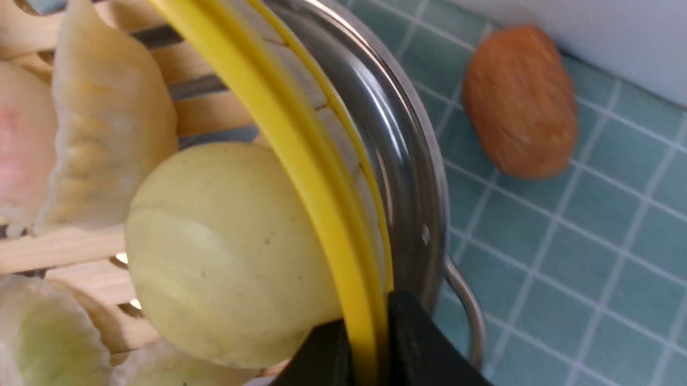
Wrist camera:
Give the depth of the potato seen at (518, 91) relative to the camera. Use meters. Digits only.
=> 0.28
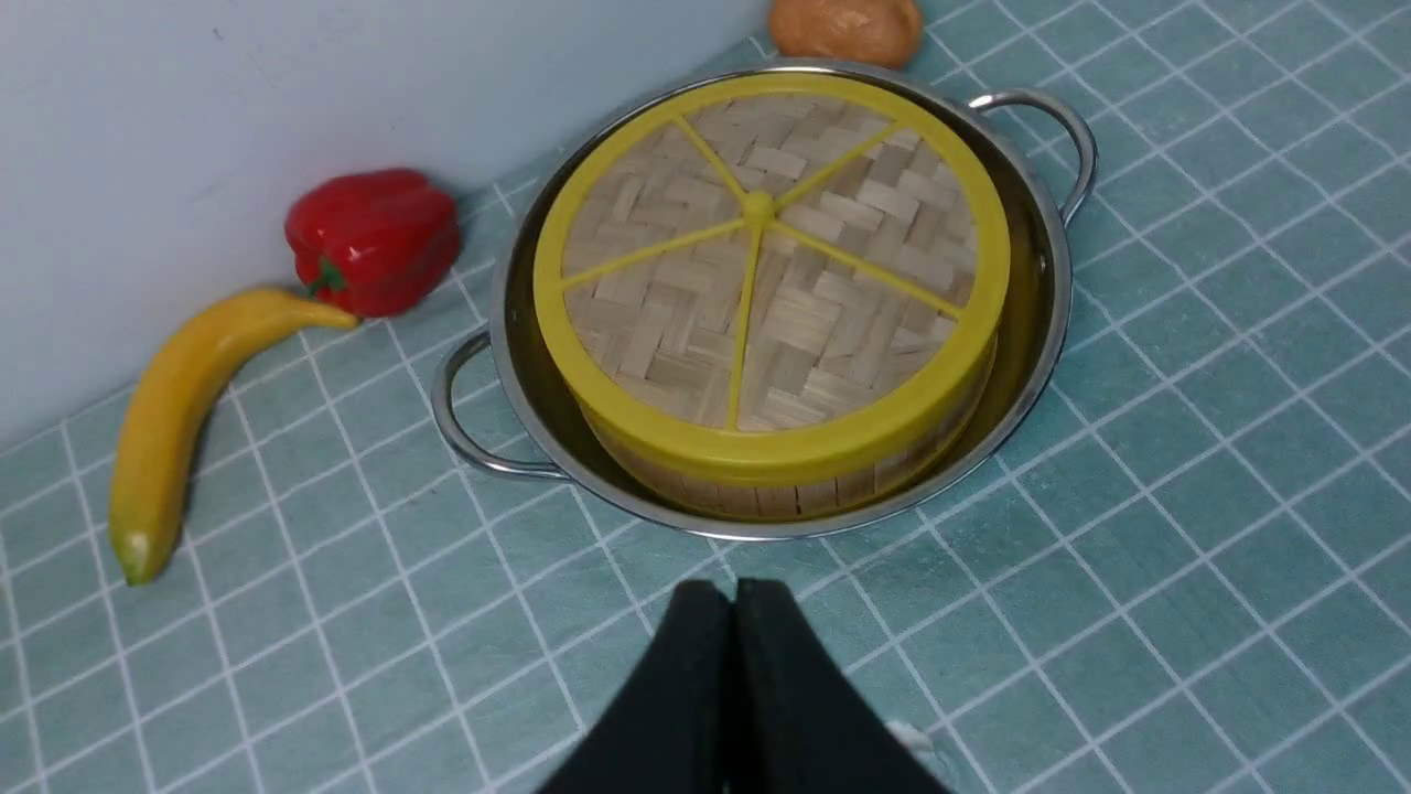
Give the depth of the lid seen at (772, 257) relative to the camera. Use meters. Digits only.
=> 0.43
